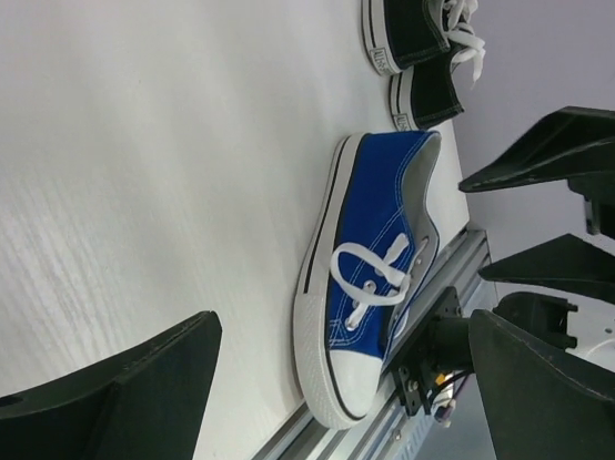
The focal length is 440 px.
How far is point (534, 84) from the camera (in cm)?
63.4
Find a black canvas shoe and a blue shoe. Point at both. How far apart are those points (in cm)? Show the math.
Black canvas shoe: pixel (424, 100), depth ~ 45.8 cm
Blue shoe: pixel (372, 252), depth ~ 32.6 cm
Gap in the image plane ~ 17.8 cm
Depth gap = 45.8 - 32.6 = 13.2 cm
Total distance = sqrt(gap in the image plane**2 + depth gap**2) = sqrt(17.8**2 + 13.2**2) = 22.2 cm
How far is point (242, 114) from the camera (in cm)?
29.2
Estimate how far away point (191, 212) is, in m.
0.25
